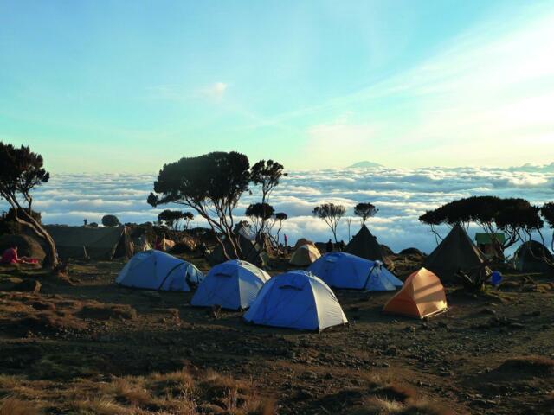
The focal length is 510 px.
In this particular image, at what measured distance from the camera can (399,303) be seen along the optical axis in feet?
57.9

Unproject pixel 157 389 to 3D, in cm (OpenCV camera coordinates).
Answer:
(-207, 317, 884)

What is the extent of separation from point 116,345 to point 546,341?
11.3 metres

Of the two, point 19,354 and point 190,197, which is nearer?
point 19,354

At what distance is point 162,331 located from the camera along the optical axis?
44.4 ft

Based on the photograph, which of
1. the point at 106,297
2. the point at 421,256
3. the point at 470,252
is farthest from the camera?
the point at 421,256

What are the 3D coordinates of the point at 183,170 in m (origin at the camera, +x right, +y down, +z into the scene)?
(-5.60, -2.19, 30.30)

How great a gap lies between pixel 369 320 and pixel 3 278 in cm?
1589

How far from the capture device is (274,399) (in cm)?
867

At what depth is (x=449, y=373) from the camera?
10.8 metres

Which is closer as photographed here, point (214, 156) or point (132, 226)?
point (214, 156)

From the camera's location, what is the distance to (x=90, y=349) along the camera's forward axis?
36.7 feet

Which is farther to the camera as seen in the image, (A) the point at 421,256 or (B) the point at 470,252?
(A) the point at 421,256

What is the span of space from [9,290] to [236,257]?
15.0 metres

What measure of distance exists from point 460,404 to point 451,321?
8368mm

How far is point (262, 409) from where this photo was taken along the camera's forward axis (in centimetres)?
789

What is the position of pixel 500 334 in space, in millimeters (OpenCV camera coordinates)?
(6565, 3720, 14906)

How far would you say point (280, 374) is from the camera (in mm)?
10164

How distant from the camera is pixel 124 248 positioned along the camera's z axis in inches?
1549

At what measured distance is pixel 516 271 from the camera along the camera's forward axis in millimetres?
33938

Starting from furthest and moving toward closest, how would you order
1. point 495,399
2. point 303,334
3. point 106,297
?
point 106,297 → point 303,334 → point 495,399

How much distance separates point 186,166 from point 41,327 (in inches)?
715

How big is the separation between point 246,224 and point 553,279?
88.8 ft
